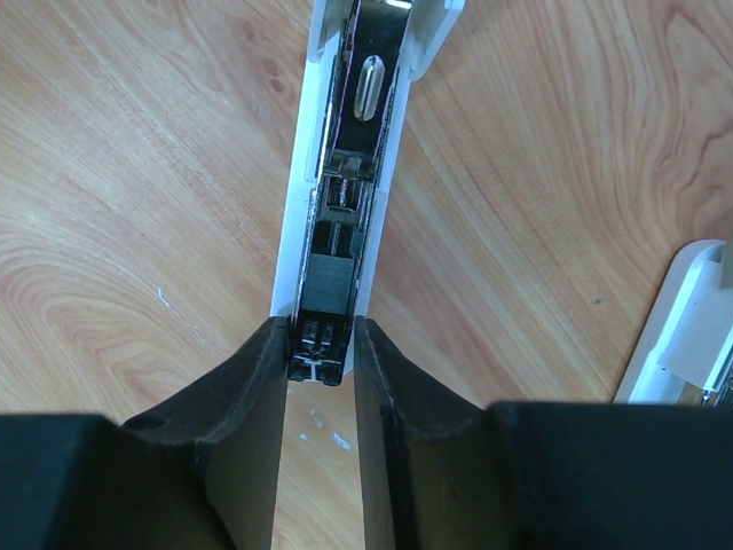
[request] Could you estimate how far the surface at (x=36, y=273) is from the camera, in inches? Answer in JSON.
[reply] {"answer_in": 5.7}
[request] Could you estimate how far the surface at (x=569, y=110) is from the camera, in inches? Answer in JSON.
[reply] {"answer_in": 6.2}
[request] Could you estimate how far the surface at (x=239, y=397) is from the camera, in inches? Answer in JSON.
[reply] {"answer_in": 3.4}
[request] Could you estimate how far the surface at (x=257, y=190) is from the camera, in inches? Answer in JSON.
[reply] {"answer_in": 5.8}
